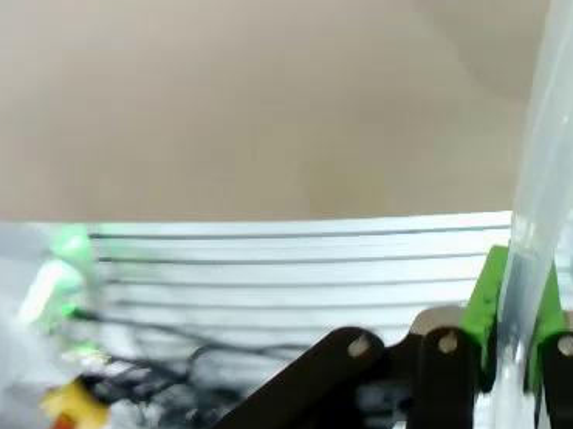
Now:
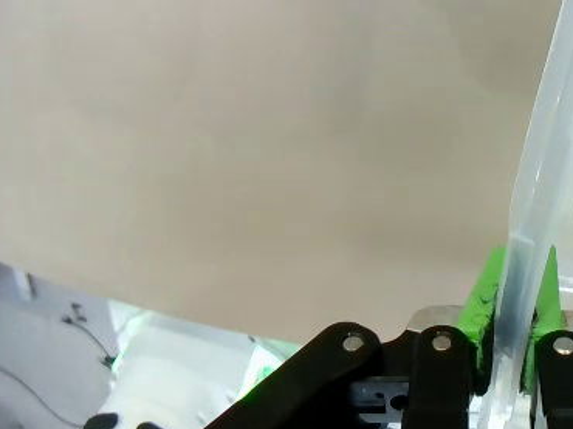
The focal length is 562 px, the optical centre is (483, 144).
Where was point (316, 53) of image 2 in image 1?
out of view
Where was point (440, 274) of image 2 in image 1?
[37, 114]
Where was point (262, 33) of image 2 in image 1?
out of view
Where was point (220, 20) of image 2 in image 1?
out of view
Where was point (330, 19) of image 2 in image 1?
out of view
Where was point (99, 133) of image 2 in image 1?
out of view
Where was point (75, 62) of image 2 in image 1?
out of view
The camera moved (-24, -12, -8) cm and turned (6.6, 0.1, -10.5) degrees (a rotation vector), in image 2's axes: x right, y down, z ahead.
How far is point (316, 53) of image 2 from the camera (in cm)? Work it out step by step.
Match in image 1: out of view, so can't triangulate
Depth by eye ≈ 29.7 cm
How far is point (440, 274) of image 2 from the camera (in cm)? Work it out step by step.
Match in image 1: (37, 114)
Lens distortion: too large to triangulate
Depth by eye ≈ 35.0 cm
